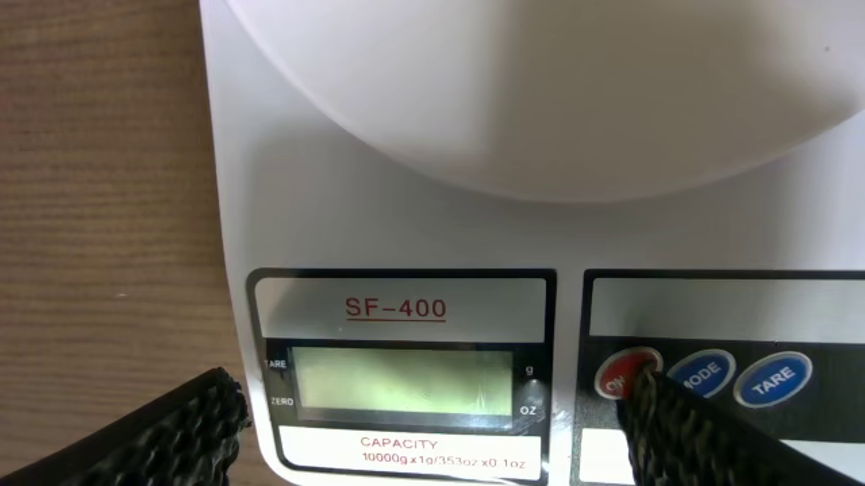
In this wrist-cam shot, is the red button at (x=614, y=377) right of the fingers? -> Yes.
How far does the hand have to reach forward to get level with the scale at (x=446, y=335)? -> The approach-axis offset between the TCP and the scale at (x=446, y=335) is 7 mm.
